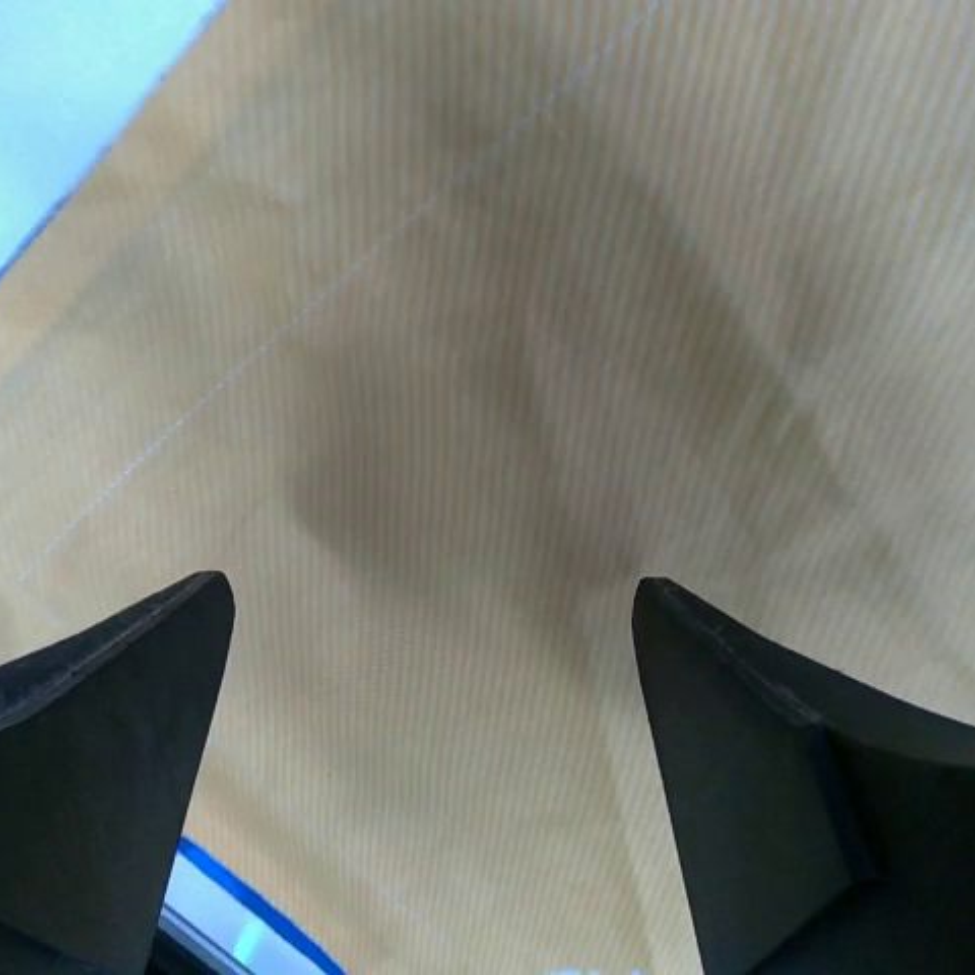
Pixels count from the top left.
The left-right offset of the cloth at pixel <449, 319> with respect to the end effector is 3 mm right.
For the fingertips to be even with the cloth at pixel <449, 319>, the arm must advance 30 mm.
